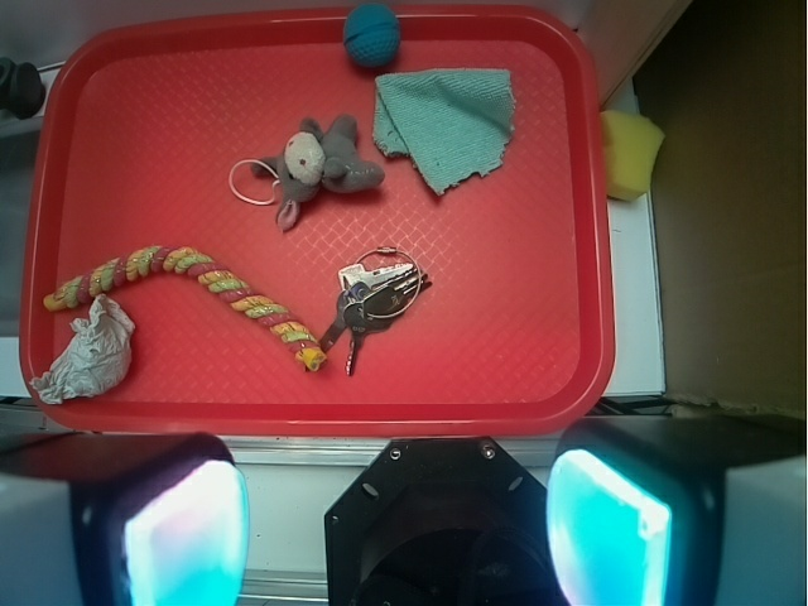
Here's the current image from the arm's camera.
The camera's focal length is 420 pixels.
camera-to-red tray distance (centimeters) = 29.2
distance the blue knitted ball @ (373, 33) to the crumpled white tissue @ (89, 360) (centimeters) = 29.9
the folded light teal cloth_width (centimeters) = 10.0
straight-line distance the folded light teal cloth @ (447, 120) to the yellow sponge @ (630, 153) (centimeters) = 12.9
